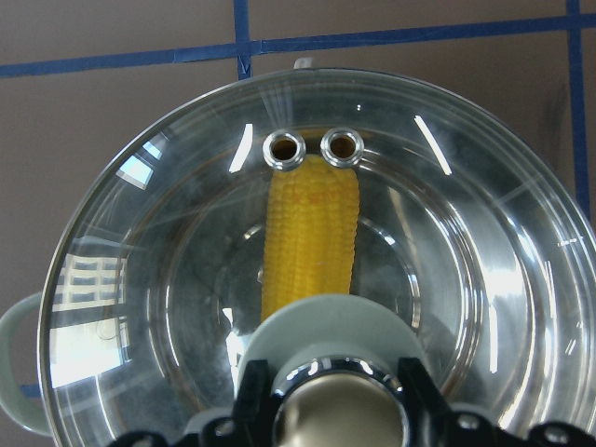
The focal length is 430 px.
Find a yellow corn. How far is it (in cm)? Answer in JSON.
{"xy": [313, 205], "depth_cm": 22.1}
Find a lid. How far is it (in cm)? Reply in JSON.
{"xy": [472, 244], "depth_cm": 23.4}
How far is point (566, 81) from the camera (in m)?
0.31
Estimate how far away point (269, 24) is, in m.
0.31
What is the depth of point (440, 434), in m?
0.11
